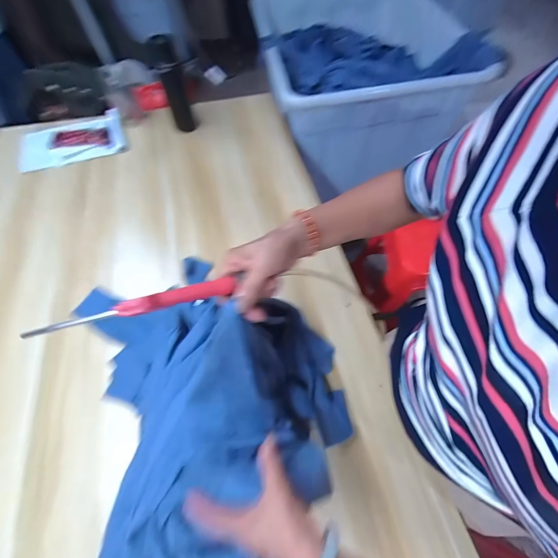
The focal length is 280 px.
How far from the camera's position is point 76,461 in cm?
57.5

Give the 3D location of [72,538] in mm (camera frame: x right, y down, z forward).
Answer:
(-369, 463, 501)

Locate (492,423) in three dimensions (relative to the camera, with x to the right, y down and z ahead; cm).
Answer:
(17.2, 11.7, 22.7)

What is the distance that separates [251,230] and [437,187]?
104.9 centimetres

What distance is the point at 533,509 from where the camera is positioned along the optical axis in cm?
20.1

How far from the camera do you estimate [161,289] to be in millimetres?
943

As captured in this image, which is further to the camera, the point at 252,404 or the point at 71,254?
the point at 71,254

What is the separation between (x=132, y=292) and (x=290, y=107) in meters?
0.801

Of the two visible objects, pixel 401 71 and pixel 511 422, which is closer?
pixel 511 422

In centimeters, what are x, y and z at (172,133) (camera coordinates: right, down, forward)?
(-36.0, -49.2, 95.0)

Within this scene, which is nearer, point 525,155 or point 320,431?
point 525,155

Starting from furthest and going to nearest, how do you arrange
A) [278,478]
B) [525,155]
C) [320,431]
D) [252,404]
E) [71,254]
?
[71,254] > [320,431] > [252,404] > [278,478] > [525,155]

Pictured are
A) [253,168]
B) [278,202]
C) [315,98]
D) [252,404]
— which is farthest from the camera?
[278,202]

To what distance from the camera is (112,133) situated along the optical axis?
0.906 m

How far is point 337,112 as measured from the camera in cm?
95.3

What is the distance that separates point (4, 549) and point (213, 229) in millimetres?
955

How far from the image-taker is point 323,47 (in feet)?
4.032

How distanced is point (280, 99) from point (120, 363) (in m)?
0.911

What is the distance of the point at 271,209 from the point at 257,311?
3.358 feet

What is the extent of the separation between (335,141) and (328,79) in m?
0.222

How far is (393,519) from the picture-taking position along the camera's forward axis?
19.90 inches

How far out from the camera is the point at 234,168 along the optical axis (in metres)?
1.132

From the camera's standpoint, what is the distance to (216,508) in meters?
0.330
